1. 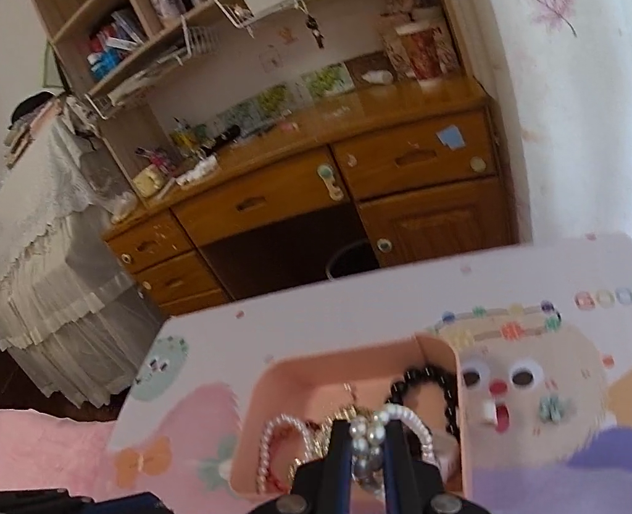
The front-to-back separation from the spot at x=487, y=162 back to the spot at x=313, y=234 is 68.0 cm.
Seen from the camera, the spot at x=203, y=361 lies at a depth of 45.6 cm.
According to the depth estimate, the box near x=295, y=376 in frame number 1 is 33.3 cm from the camera.
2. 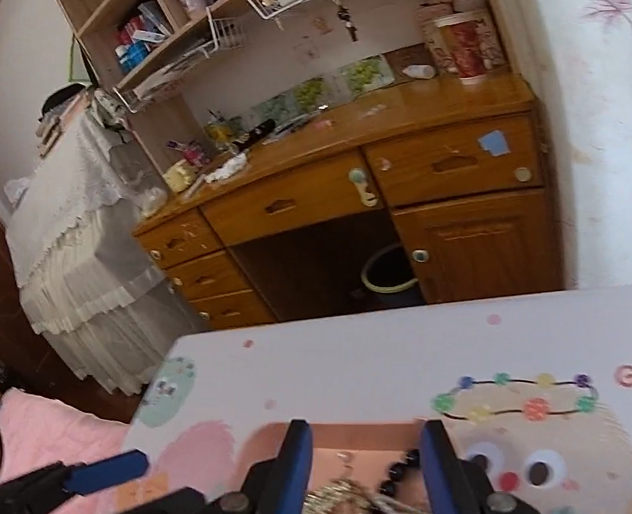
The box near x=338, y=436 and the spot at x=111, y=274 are 120.6 cm apart.
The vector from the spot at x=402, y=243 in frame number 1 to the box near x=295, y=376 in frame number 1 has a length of 63.8 cm.
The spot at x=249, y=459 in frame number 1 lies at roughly 27.3 cm from the camera.
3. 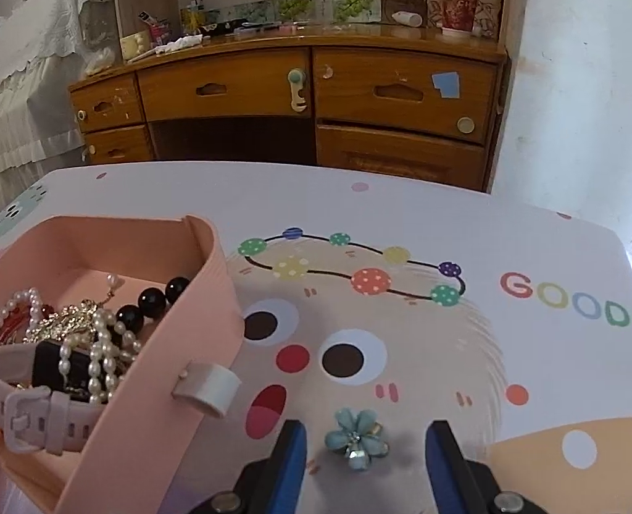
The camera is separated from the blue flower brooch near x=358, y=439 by 11.7 cm.
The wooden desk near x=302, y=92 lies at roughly 71.0 cm from the camera.
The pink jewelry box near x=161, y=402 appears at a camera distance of 11.4 cm.
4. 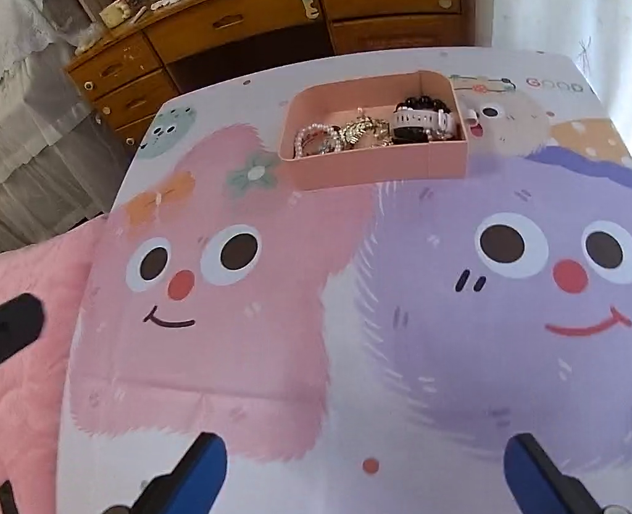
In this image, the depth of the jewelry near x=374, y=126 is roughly 40.6 cm.
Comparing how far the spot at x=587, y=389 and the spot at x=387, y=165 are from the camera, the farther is the spot at x=387, y=165.
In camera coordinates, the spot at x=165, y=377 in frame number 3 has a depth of 11.6 cm.
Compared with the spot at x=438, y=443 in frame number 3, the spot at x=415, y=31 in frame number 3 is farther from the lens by 65.5 cm.
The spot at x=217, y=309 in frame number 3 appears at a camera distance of 14.5 cm.
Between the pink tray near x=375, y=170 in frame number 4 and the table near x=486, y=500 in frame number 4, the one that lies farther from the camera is the pink tray.
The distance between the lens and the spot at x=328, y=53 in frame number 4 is 99.0 cm.
